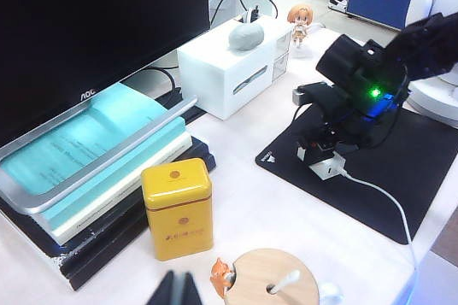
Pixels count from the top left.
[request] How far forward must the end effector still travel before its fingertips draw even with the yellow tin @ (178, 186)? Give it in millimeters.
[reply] Approximately 312 millimeters.
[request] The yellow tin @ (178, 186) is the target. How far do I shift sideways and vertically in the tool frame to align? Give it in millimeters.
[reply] Left by 41 millimeters; down by 219 millimeters.
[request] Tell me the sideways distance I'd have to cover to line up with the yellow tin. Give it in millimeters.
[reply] Left by 41 millimeters.
